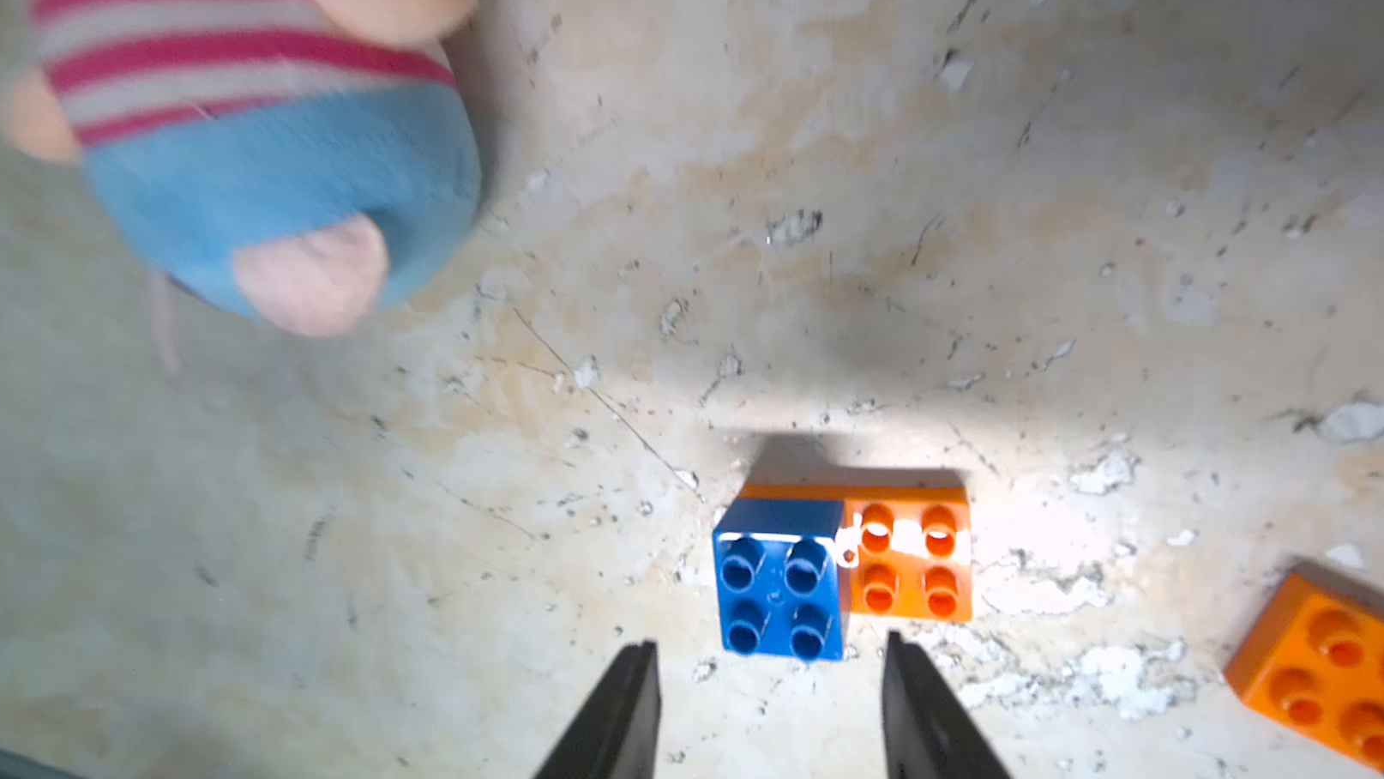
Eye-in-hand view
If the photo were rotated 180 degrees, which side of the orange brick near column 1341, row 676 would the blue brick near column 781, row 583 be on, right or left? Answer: right
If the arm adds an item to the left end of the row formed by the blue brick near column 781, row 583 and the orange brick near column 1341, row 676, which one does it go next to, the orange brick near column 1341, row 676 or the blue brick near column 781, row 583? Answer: the blue brick
